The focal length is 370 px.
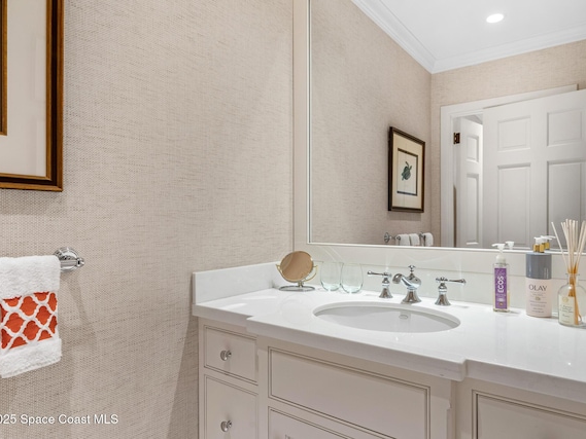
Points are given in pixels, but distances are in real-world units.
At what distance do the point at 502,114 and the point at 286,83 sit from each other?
902 mm

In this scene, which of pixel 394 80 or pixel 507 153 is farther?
pixel 394 80

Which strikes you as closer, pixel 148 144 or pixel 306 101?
pixel 148 144

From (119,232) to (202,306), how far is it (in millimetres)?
353

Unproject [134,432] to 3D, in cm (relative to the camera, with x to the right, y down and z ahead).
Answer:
(-46, 62, 111)

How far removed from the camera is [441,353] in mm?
773

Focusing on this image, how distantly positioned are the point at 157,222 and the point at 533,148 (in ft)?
3.93

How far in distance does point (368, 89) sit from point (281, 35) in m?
0.47

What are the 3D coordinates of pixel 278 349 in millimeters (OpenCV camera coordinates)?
(-39, 356, 1030)

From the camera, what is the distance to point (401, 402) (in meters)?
0.81

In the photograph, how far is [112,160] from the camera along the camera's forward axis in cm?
107

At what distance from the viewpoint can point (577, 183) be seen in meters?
1.08

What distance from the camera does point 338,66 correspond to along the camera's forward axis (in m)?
1.63

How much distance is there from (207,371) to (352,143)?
3.45ft

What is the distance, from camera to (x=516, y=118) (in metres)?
1.18

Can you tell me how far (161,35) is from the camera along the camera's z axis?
3.90 feet

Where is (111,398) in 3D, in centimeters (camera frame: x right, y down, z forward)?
(-50, 50, 106)

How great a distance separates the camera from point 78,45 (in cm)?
100

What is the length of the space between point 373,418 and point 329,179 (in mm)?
1015

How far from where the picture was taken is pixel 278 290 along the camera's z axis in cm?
152

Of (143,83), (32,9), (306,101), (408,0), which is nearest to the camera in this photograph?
(32,9)

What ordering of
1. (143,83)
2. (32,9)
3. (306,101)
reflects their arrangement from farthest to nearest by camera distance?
(306,101)
(143,83)
(32,9)

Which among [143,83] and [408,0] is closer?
[143,83]
